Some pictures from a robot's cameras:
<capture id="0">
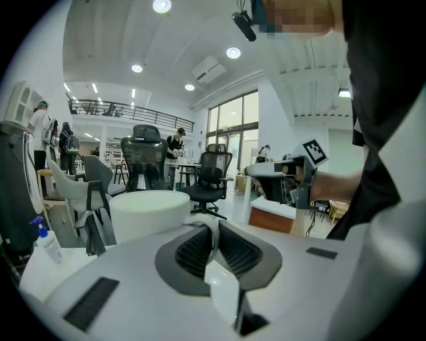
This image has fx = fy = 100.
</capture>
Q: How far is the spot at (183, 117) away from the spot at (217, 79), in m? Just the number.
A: 3.02
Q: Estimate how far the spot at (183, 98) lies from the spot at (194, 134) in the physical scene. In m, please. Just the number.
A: 2.52
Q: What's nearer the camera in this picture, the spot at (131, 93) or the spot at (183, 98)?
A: spot at (131, 93)
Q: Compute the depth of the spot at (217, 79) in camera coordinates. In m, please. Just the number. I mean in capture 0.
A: 4.10
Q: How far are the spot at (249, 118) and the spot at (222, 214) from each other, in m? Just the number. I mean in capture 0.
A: 4.13
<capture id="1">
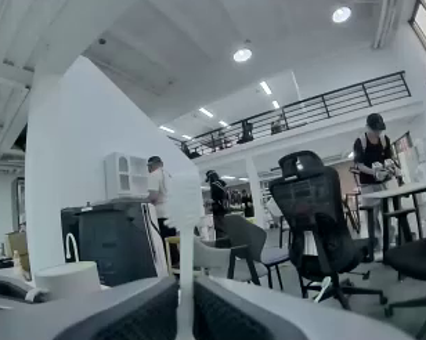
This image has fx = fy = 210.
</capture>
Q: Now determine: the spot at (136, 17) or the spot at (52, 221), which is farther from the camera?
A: spot at (136, 17)
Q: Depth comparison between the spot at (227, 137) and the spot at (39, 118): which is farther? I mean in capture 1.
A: spot at (227, 137)
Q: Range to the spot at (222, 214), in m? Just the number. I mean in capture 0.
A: 1.69
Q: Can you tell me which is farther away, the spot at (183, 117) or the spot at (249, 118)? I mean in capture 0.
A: spot at (183, 117)
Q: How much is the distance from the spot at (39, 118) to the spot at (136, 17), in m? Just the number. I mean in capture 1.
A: 4.67
